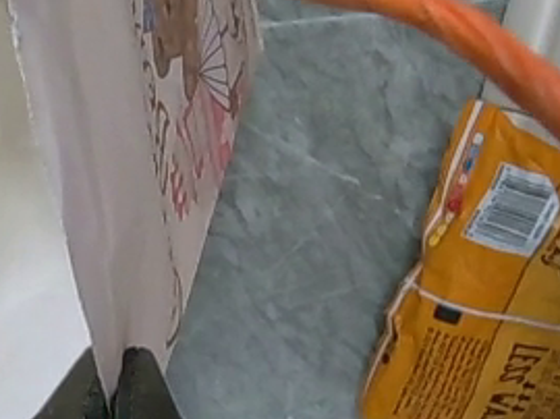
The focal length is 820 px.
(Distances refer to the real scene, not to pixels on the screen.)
Prompt: Distance, the spot at <507, 370> to the spot at <347, 160>? Roughly is fine.
Response: 13 centimeters

Prompt: how far between the spot at <86, 407> and the spot at <270, 337>
Roughly is fine.
Response: 34 centimeters

Prompt: Is the spot at <507, 370> out past 90 centimeters from the camera?
Response: No

Prompt: which one closer to camera, the spot at <86, 407> or the spot at <347, 160>?
Response: The spot at <86, 407>

Prompt: Now find how far the spot at <268, 94> is from the spot at <278, 11>. Roughly is fine.
Response: 4 centimeters

